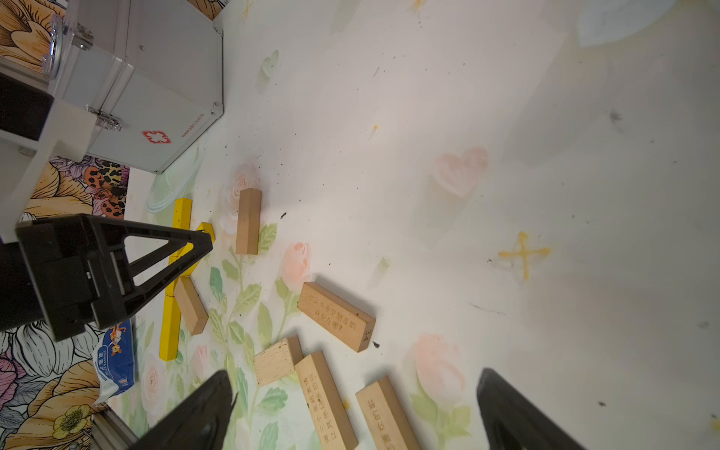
estimated depth of the spot at <356, 212>	23.1 centimeters
distance from camera to the spot at <430, 54>	20.7 centimeters
nearest pick (the spot at <363, 227>, the spot at <647, 417>)	the spot at <647, 417>
